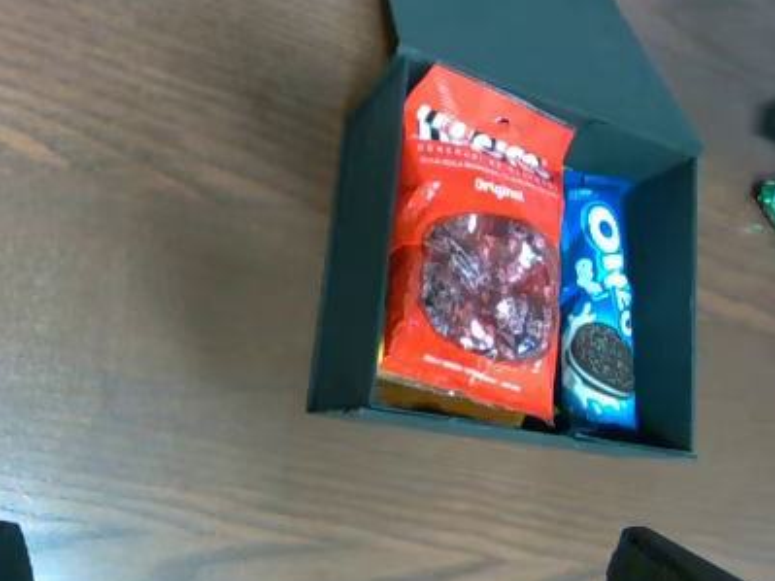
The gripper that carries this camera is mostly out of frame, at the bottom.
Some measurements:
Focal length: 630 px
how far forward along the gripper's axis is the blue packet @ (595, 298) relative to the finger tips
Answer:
0.279 m.
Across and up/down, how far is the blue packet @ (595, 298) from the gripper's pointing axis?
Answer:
Right 0.169 m; down 0.075 m.
